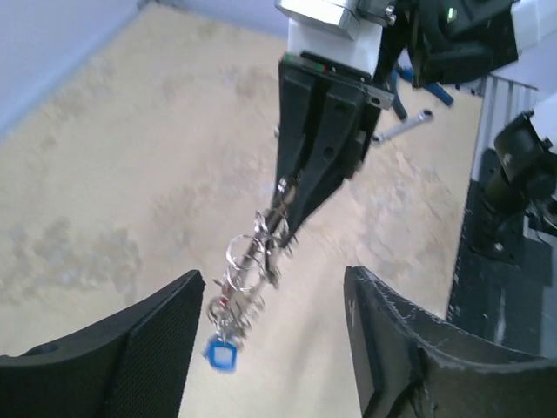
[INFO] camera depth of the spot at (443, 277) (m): 0.485
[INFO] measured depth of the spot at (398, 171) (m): 0.578
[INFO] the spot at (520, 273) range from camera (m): 0.480
